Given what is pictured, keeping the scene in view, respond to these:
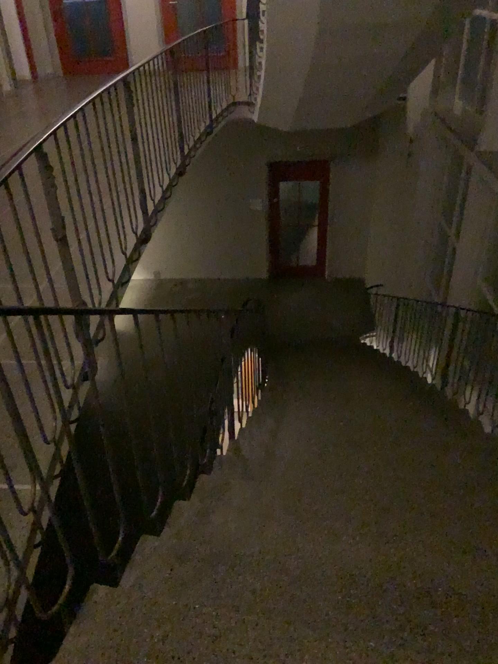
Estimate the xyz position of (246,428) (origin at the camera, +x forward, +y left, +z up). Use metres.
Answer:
(3.50, 0.01, -0.66)

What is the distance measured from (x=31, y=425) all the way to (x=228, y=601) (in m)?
0.92

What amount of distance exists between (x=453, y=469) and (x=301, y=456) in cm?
80

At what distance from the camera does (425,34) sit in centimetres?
423

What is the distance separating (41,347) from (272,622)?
0.90 m

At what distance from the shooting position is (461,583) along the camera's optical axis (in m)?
1.67

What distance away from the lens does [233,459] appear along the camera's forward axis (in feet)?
9.24

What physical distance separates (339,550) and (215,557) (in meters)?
0.43

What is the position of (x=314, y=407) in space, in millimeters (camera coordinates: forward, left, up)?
(4203, -503, -628)

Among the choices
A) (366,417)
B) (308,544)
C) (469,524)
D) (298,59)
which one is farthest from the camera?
(298,59)

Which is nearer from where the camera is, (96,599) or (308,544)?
(96,599)

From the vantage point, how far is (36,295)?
1.61 meters

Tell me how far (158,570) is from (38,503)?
42cm

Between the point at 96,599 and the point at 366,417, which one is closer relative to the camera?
the point at 96,599

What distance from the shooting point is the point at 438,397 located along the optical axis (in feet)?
15.1

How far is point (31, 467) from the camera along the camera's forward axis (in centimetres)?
120

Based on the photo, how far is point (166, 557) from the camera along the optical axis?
1737 millimetres

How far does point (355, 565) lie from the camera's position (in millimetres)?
1754

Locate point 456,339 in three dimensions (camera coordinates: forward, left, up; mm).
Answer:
(4770, -1805, -130)

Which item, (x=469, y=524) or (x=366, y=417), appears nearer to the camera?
(x=469, y=524)

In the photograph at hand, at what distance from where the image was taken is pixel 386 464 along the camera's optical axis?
2.91 metres

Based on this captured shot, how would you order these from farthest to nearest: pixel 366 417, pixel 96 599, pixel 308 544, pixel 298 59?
pixel 298 59, pixel 366 417, pixel 308 544, pixel 96 599

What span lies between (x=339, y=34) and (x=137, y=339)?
321cm
